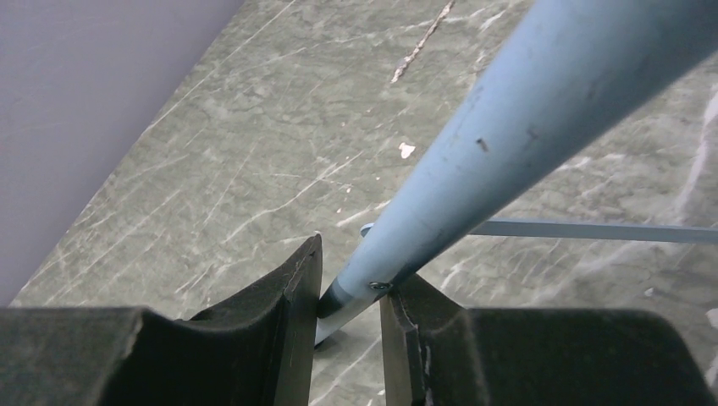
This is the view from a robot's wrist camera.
Query: Estimate how far from the lens the surface at (109, 277) is. Report lengths in mm. Roughly is fine.
Result: Looks like 337 millimeters.
Query: Tell me whether the surface at (276, 347) is closer to the camera than the surface at (153, 43). Return a boolean.
Result: true
Query: does the surface at (96, 347) exceed 70 millimeters in distance from the camera
Return a boolean.
Result: false
Query: Guess how far the surface at (117, 288) is from the lens. Report lengths in mm. Roughly is fine.
Result: Around 325 millimeters.
Query: In this picture, how far from the camera is the surface at (19, 251) (mm)? Roughly is fine.
Result: Somewhere near 391 millimeters.
Query: Need depth of the surface at (522, 267) from the camera. Report lengths in mm. Roughly is fine.
Result: I'd say 189 millimeters.
